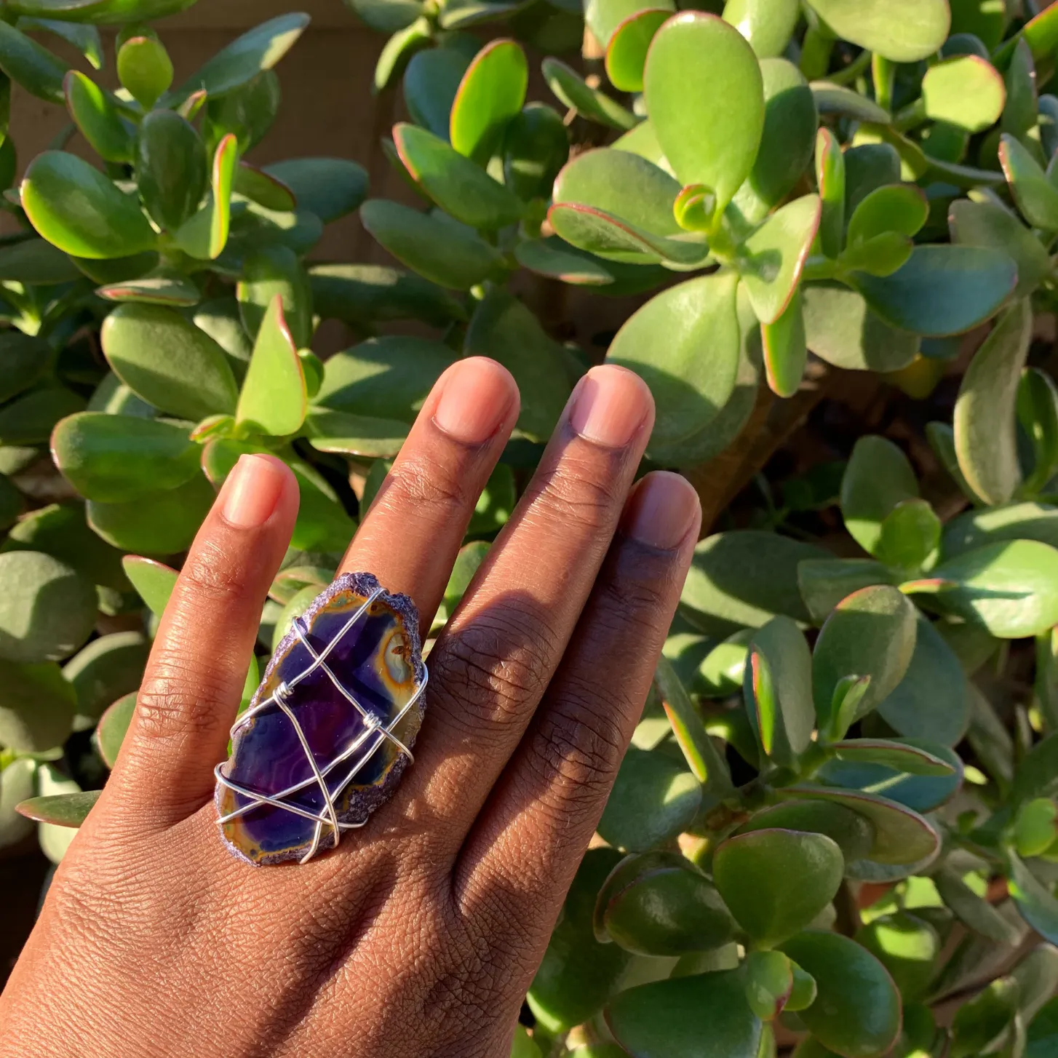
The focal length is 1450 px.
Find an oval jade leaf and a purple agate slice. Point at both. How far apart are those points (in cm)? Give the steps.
Oval jade leaf: pixel (992, 408), depth ≈ 27.4 cm
Purple agate slice: pixel (325, 724), depth ≈ 21.7 cm
Difference in the image plane ≈ 12.9 cm
Depth difference = 27.4 − 21.7 = 5.7 cm
Distance = √(difference in the image plane² + depth difference²) = √(12.9² + 5.7²) = 14.1 cm
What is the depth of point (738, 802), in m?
0.26
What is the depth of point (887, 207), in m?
0.24
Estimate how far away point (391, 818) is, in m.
0.23
